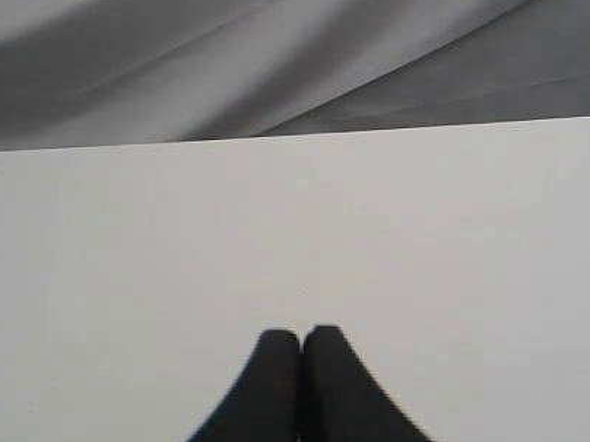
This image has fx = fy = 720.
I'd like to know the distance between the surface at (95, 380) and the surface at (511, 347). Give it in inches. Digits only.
9.7

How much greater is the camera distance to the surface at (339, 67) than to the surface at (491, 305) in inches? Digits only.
29.1

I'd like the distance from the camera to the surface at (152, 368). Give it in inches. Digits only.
17.4

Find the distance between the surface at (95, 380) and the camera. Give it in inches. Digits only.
17.3

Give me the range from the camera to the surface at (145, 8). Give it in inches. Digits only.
43.4

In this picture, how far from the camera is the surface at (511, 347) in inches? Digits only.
16.2

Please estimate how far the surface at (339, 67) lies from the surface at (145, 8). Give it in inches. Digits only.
12.7

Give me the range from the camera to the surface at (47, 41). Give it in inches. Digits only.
44.2

